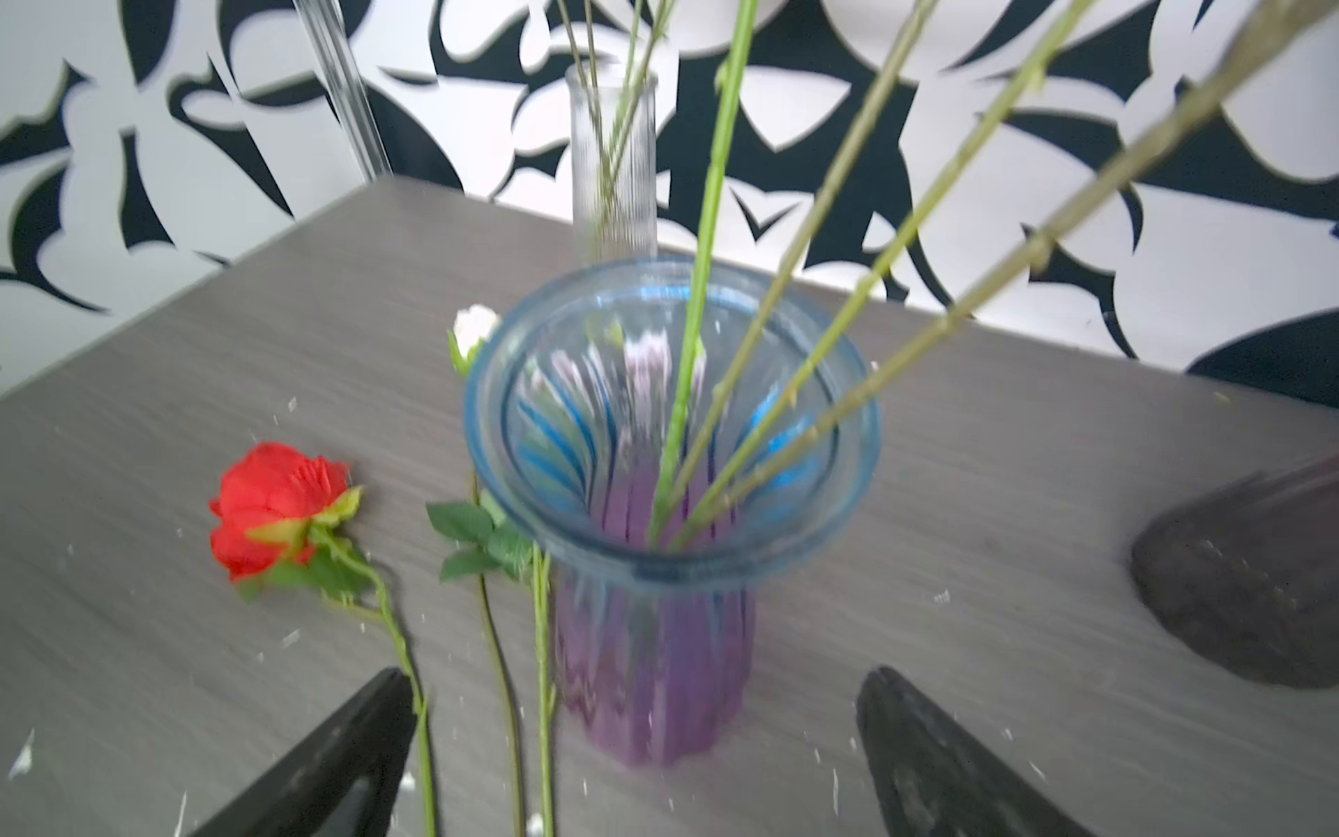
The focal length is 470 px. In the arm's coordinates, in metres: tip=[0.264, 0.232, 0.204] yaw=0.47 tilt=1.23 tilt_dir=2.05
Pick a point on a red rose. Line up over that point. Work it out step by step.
Red rose: at (281, 489)
Where the gripper would land: (650, 813)
Gap right in the image ≈ -0.233 m
Gap up in the image ≈ 0.154 m
Image right, in the arm's axes = (cos(yaw), sin(yaw)) = (cos(0.47), sin(0.47)) = (0.892, 0.453)
Image up, in the arm's axes = (-sin(yaw), cos(yaw)) = (-0.453, 0.892)
Move = gap right × image right + gap up × image up = -0.233 × (0.892, 0.453) + 0.154 × (-0.453, 0.892) = (-0.278, 0.032) m
New position = tip + move = (0.264, 0.232) + (-0.278, 0.032) = (-0.014, 0.264) m
Length of the move = √((-0.278)² + 0.032²) = 0.280 m
Lined up already (within 0.02 m)? 0.280 ≥ 0.02, so no
